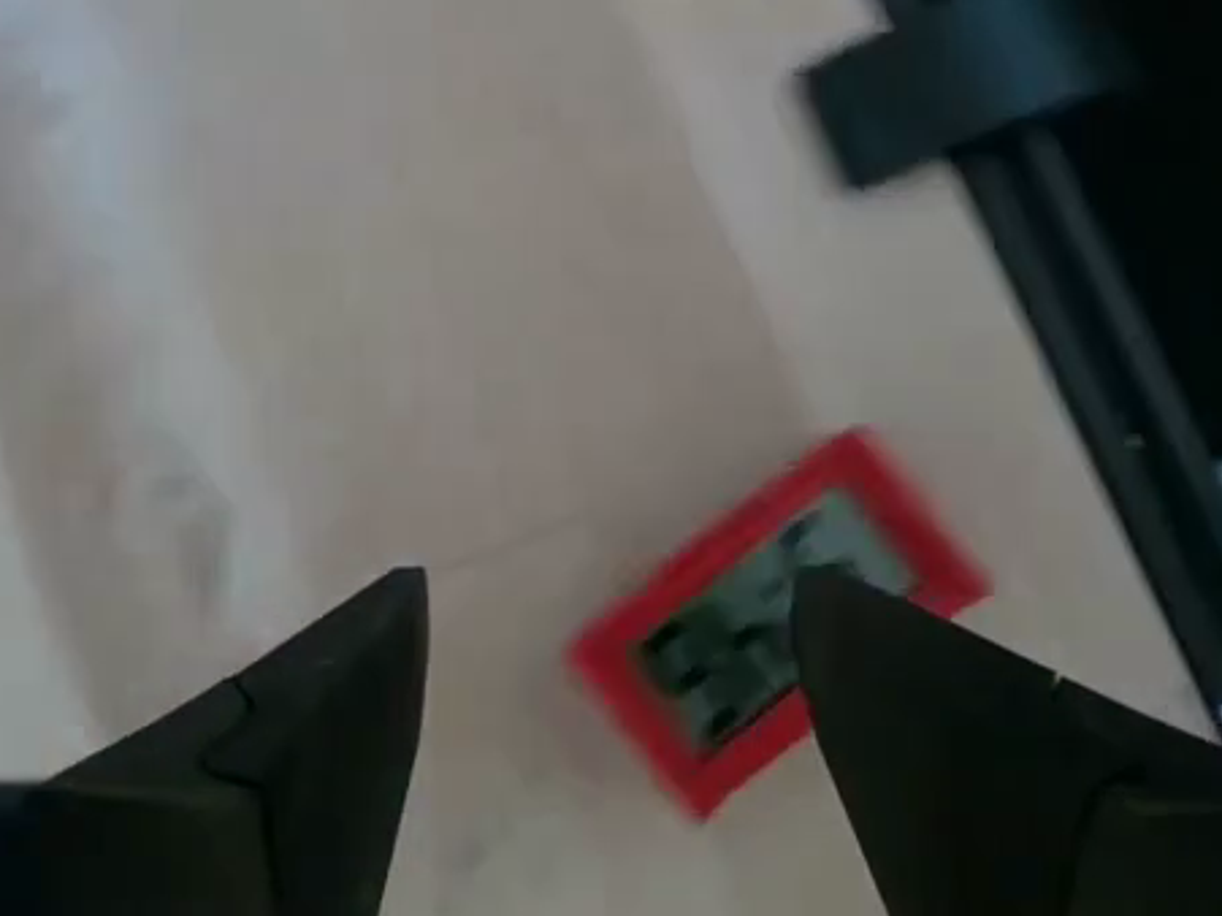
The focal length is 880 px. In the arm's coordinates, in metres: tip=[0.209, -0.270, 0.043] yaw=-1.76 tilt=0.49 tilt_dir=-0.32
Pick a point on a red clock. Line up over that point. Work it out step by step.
Red clock: pixel (684, 659)
Going straight down, the gripper lands at: (566, 586)
Gap right in the picture ~ 0.018 m
Gap up in the picture ~ -0.012 m
Picture right, in the arm's axes = (cos(yaw), sin(yaw)) = (cos(-1.76), sin(-1.76)) = (-0.188, -0.982)
Picture up, in the arm's axes = (-sin(yaw), cos(yaw)) = (0.982, -0.188)
Move = gap right * picture right + gap up * picture up = 0.018 * (-0.188, -0.982) + (-0.012) * (0.982, -0.188) = (-0.015, -0.015) m
New position = tip + move = (0.209, -0.270) + (-0.015, -0.015) = (0.194, -0.285) m
Distance to move = sqrt((-0.015)**2 + (-0.015)**2) = 0.021 m
Lined up before the move (within 0.02 m)? 0.021 >= 0.02, so no
